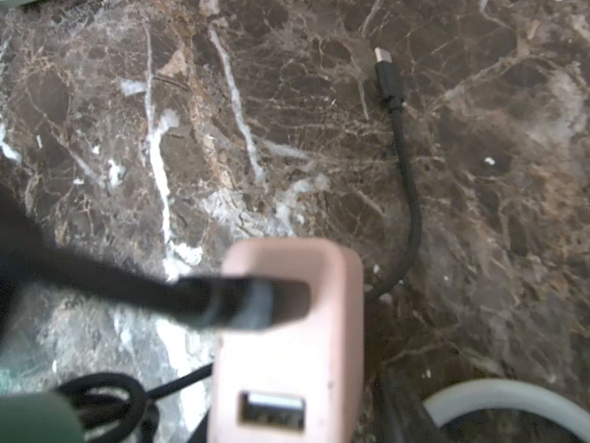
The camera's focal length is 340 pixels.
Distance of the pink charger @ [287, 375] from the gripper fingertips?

roughly 4.0 cm

